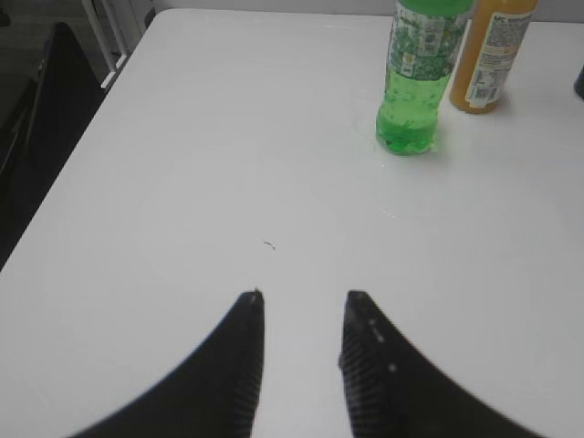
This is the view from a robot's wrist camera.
Straight-line distance, the point at [174, 203] to the green bottle at [415, 78]? I need it in centimetres.
Answer:
Around 25.2 cm.
What's the distance between the point at [215, 315] and the point at [337, 206]? I need it in centimetres.
Answer:
Around 15.1 cm.
From the camera, how far is the green bottle at [415, 78]? I need it in centimetres.
Answer:
Around 38.8 cm.
camera to the point at [215, 315] distance pls
I need it in centimetres.
Answer:
Around 36.4 cm.
How far is it from the point at [122, 35] over to the point at [62, 253]? I need it in centimetres.
Answer:
Around 126.2 cm.
The point at [174, 203] vs the point at [122, 35]: is the first one nearer the camera? (Y/N)
Answer:
Y.
What's the distance from my viewpoint to the point at [337, 206]? I need it in centimetres.
Answer:
Around 42.9 cm.
